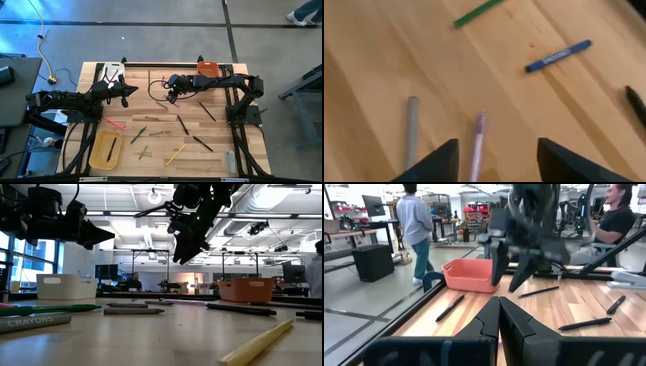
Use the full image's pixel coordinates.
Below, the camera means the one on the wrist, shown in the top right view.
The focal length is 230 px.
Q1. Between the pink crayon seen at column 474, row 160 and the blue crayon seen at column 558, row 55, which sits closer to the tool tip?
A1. pink crayon

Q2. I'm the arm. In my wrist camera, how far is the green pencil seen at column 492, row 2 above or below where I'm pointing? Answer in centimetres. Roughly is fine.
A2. 8 up

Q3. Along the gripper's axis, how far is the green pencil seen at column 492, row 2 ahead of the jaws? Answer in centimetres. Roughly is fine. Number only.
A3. 19

